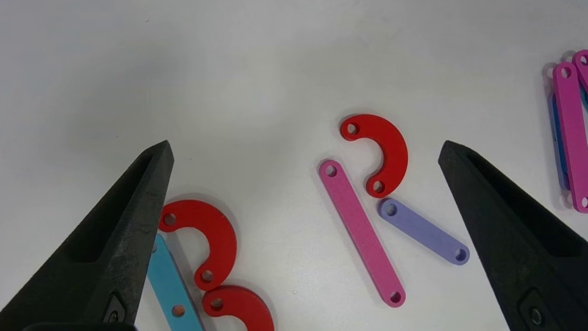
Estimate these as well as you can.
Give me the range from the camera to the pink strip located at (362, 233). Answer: That's 10.8 in.
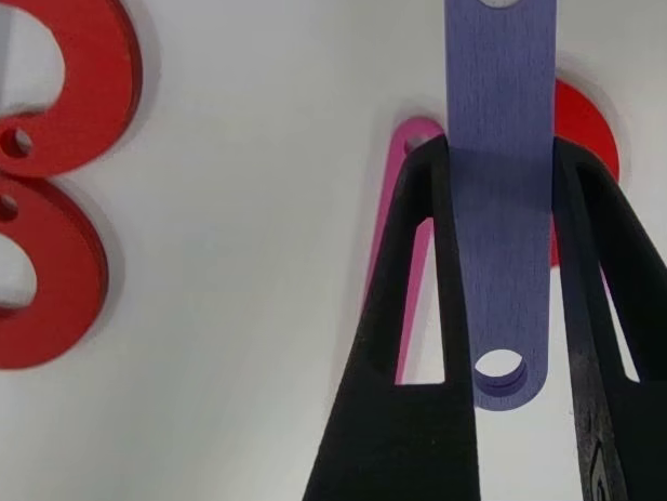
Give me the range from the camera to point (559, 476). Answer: That's 10.4 in.
